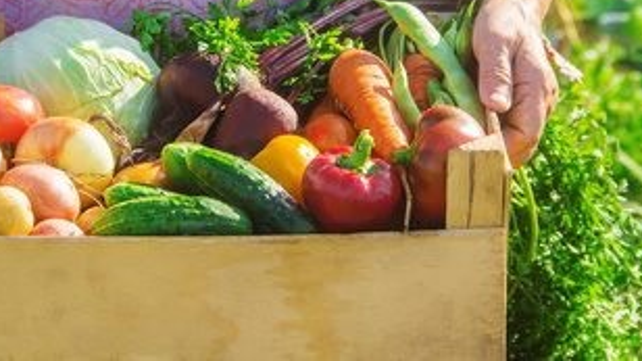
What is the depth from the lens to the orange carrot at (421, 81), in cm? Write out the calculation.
Edges: (405, 57), (429, 106)
Actual size across the view: about 3.9 cm
Size in pixels = sqrt((429 - 405)^2 + (106 - 57)^2) = 55 px
Focal length: about 2140 px
Distance = focal length * actual size / size in pixels = 2140 * 3.9 / 55 = 151.7 cm
